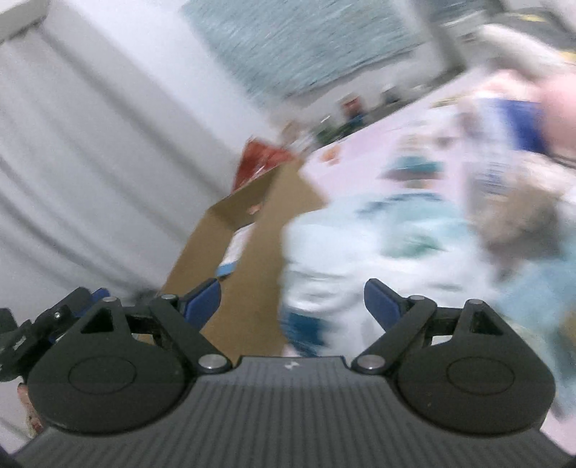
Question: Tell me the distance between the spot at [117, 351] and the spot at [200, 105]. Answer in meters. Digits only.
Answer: 2.05

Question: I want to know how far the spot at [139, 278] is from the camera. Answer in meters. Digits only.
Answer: 1.37

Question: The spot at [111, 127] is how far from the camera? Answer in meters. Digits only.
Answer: 1.34

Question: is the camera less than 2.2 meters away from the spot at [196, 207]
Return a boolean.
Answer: true

